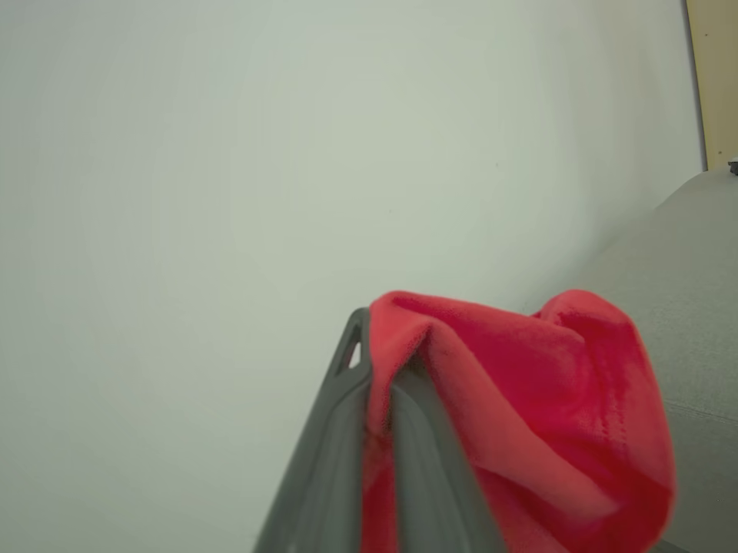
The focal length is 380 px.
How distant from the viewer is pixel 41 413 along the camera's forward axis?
0.524 meters

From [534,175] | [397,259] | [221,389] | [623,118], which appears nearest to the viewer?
[221,389]

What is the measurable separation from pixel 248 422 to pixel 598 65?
1437mm

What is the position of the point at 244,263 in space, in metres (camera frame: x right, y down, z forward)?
(-0.219, -0.023, 0.660)

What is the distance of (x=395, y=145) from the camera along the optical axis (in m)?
0.790

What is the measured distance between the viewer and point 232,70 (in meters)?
0.632

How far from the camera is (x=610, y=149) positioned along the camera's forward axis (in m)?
1.222

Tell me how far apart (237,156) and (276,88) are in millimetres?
142

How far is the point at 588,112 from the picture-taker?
3.766ft

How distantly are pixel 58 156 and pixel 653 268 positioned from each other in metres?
0.979

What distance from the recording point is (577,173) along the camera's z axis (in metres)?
1.111

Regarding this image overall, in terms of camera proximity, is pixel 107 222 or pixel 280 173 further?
pixel 280 173

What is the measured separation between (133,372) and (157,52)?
499mm

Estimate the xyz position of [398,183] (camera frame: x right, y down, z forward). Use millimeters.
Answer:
(63, -197, 798)

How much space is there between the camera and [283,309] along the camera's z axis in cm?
69.6

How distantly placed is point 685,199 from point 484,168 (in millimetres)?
551

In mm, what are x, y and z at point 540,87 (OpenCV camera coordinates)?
(472, -524, 1016)

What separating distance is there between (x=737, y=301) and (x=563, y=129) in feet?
2.492

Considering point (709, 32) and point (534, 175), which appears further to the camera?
point (709, 32)

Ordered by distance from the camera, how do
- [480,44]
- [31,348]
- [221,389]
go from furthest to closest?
[480,44] > [221,389] > [31,348]

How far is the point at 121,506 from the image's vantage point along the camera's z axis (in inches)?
22.33

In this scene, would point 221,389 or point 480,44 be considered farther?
point 480,44

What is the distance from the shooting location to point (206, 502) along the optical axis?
0.630m
